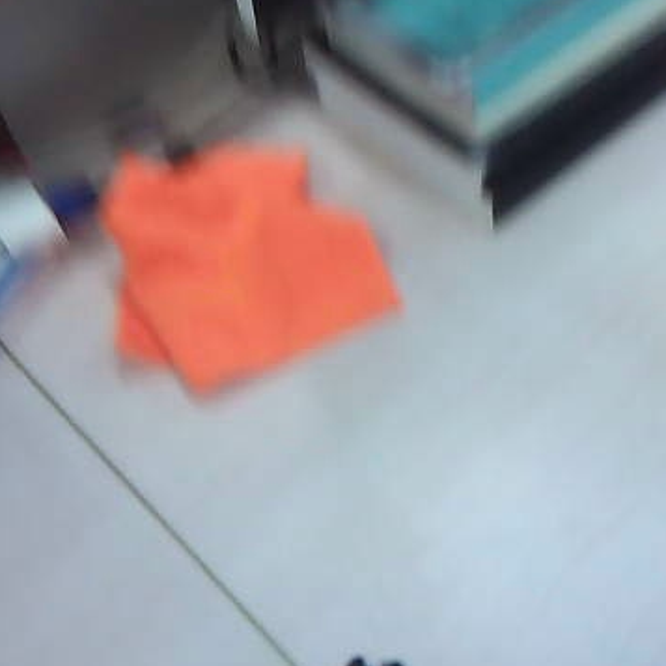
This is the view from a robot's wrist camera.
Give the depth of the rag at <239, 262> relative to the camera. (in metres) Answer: 0.603 m.
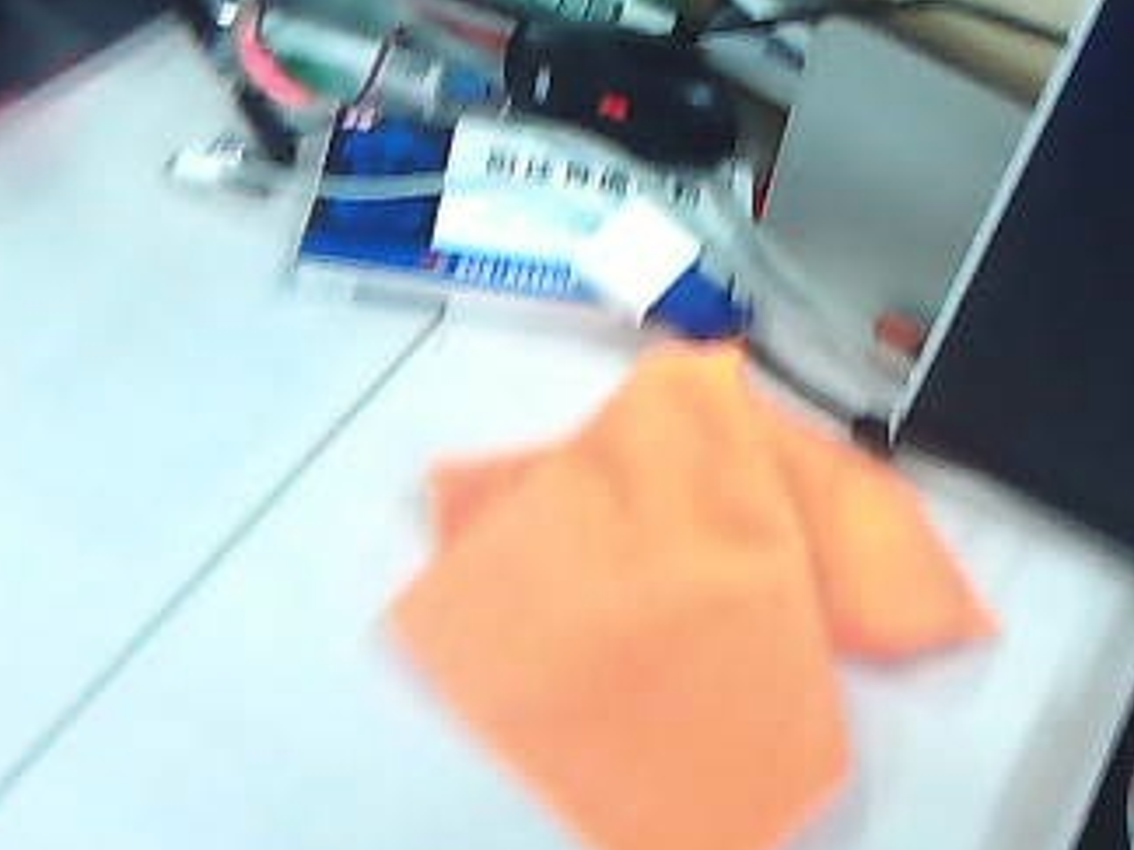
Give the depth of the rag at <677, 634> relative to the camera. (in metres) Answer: 0.589 m.
